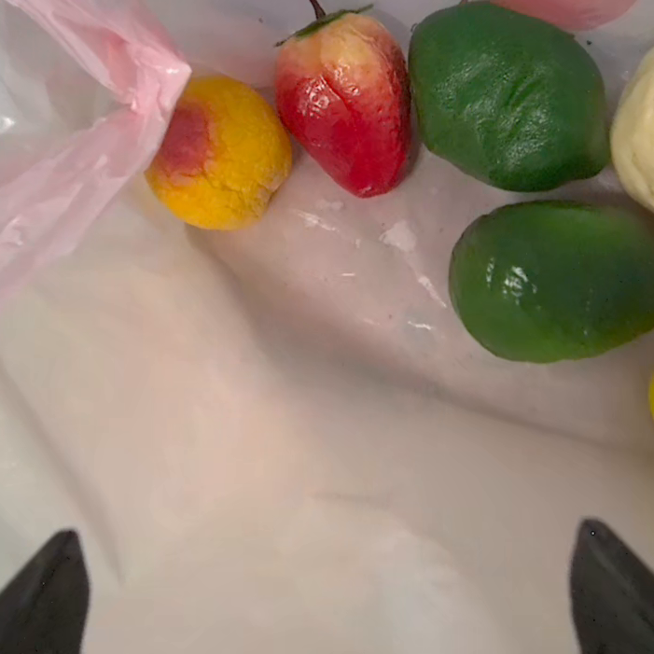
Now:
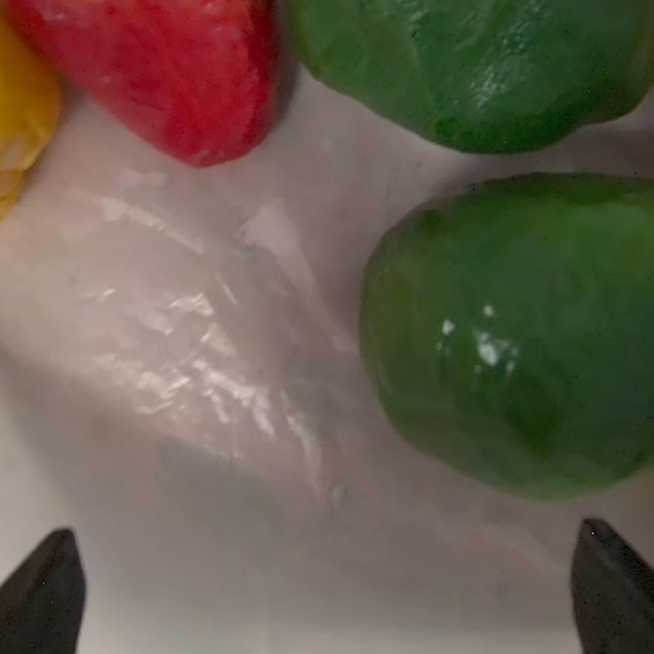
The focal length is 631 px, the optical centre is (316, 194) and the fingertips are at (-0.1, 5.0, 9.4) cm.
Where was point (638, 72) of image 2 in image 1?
[594, 152]
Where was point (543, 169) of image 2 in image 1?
[547, 198]
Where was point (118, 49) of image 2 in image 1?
[334, 131]
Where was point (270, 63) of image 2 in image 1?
[407, 142]
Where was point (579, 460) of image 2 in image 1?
[556, 331]
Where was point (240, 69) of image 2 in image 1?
[392, 143]
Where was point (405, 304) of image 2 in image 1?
[470, 256]
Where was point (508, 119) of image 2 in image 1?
[525, 171]
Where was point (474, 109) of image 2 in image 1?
[508, 165]
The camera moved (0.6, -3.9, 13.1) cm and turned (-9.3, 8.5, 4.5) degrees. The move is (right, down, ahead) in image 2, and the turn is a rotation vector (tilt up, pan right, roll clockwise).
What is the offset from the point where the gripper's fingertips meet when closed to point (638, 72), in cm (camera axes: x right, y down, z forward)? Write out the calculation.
Same point in image 1: (594, 152)
Lens distortion: small
With the camera's turn undone = (594, 152) rotated by (9.3, -8.5, -4.5) degrees = (486, 34)
Parallax in x = 486 - 638 = -152 px
Pixels from centre = 486 - 316 = 170 px
Depth = (focal length * move right - pixels from centre * move ahead) / parallax = (631 * 0.6 - 170 * 13.1) / (-152) = (378.6 - 2227) / (-152) = -1848.4 / (-152) = 12.2 cm
Right of the camera: about 6.2 cm
Down from the camera: about -2.2 cm
Offset = (right, down, depth) - fingertips = (6.2, -2.2, 12.2) - (-0.1, 5.0, 9.4) = (6.3, -7.2, 2.8) cm
Between the fingers? no
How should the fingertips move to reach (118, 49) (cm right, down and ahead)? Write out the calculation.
Same point in image 1: (334, 131)
Lens distortion: small
With the camera's turn undone = (334, 131) rotated by (9.3, -8.5, -4.5) degrees = (230, 26)
Parallax in x = 230 - 118 = 112 px
Pixels from centre = 230 - 316 = -86 px
Depth = (focal length * move right - pixels from centre * move ahead) / parallax = (631 * 0.6 - (-86) * 13.1) / 112 = (378.6 - (-1126.6)) / 112 = 1505.2 / 112 = 13.4 cm
Right of the camera: about -4.2 cm
Down from the camera: about -2.9 cm
Offset = (right, down, depth) - fingertips = (-4.2, -2.9, 13.4) - (-0.1, 5.0, 9.4) = (-4.1, -7.9, 4.0) cm
Between the fingers? no
